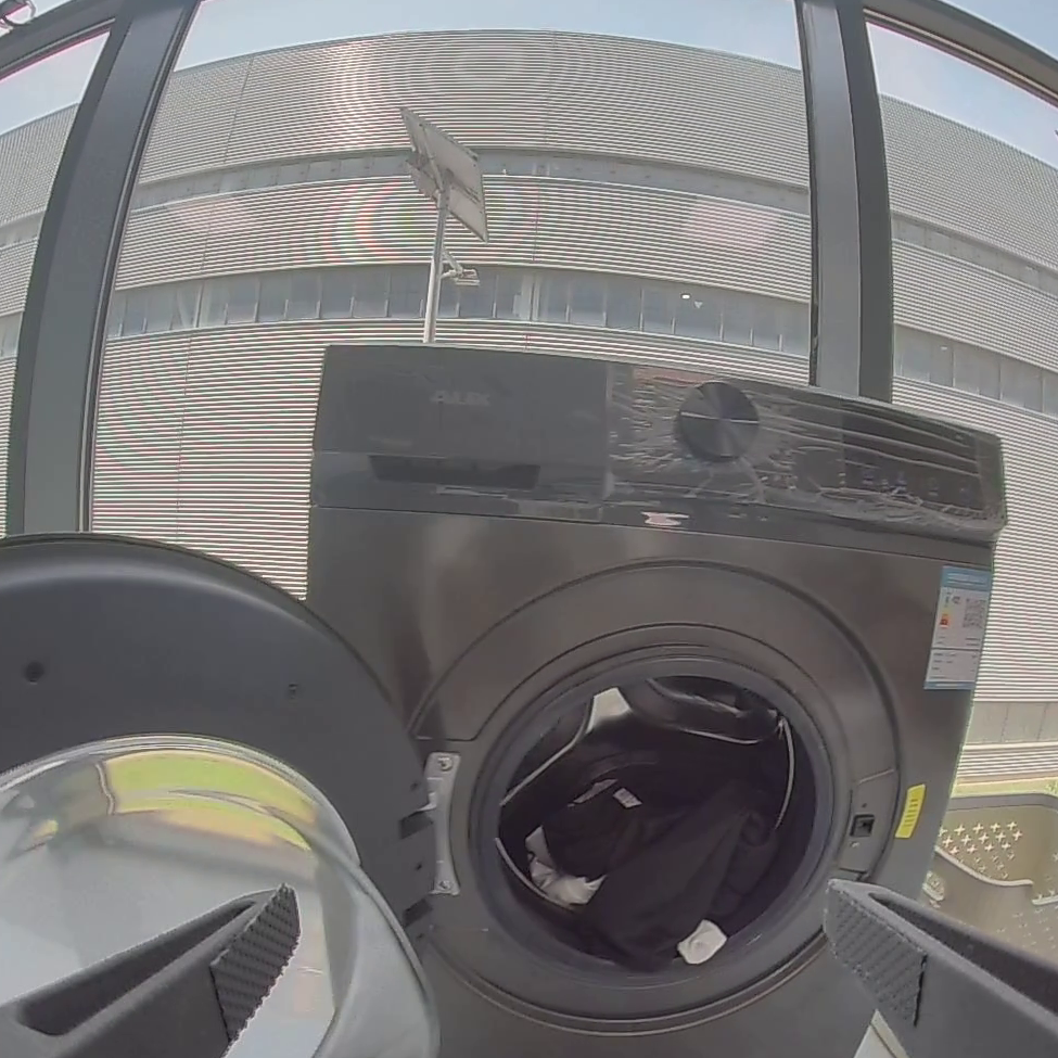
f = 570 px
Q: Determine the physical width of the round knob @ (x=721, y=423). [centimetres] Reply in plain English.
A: Width-wise, the round knob @ (x=721, y=423) comes in at 5.9 centimetres.
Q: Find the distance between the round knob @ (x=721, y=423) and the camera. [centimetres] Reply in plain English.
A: The distance between the lens and the round knob @ (x=721, y=423) is 39.1 centimetres.
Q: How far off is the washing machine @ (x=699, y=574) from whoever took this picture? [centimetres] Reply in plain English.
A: The washing machine @ (x=699, y=574) sits 41.6 centimetres from the camera.
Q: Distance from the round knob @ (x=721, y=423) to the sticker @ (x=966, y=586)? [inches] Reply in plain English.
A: Measured point to point, the sticker @ (x=966, y=586) and the round knob @ (x=721, y=423) are 10.7 inches apart.
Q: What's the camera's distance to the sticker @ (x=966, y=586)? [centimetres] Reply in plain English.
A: Seen from the camera, the sticker @ (x=966, y=586) lies at a depth of 43.3 centimetres.
